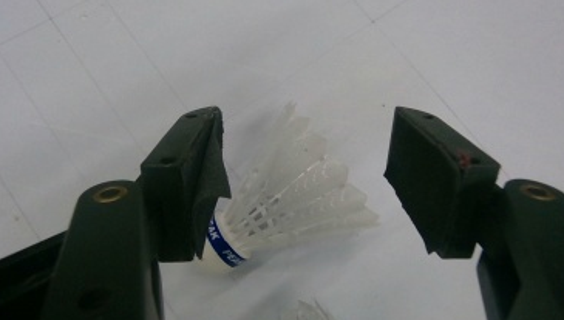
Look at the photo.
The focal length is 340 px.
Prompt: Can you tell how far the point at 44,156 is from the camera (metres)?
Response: ~0.164 metres

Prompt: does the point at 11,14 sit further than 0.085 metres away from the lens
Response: yes

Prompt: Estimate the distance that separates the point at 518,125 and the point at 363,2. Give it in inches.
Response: ~4.6 inches

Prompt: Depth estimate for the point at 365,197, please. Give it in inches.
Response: ~6.7 inches

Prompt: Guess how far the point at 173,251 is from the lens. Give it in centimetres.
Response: ~8.3 centimetres

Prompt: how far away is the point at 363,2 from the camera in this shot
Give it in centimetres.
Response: ~20.0 centimetres

